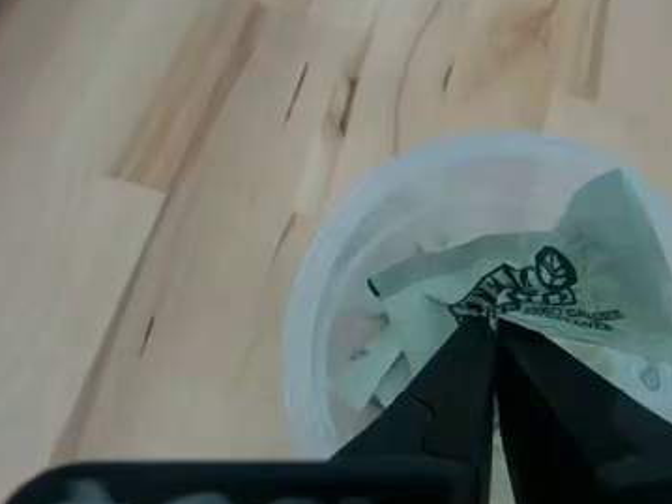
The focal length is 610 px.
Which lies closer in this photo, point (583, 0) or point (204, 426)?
point (204, 426)

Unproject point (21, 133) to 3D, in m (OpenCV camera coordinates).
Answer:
(-0.110, -0.042, 0.236)

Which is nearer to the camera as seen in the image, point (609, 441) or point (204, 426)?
point (609, 441)

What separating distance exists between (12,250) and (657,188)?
23.8 centimetres

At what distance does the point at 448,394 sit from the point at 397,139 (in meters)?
0.174

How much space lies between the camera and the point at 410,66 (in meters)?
0.246

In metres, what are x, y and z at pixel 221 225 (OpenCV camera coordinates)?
(-0.039, -0.009, 0.224)

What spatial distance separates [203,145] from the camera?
0.770 feet

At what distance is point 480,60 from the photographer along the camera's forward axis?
24.7cm

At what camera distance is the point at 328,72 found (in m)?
0.245

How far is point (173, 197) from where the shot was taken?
22.8 centimetres

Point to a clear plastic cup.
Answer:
(332, 319)

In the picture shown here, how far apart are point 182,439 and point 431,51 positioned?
17.3 centimetres

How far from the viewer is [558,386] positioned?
7.3 cm

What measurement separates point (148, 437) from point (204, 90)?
4.96 inches

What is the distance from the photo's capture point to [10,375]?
0.687ft

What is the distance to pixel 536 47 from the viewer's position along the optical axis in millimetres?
250

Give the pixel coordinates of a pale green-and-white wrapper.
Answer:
[581,280]

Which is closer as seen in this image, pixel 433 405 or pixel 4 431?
pixel 433 405
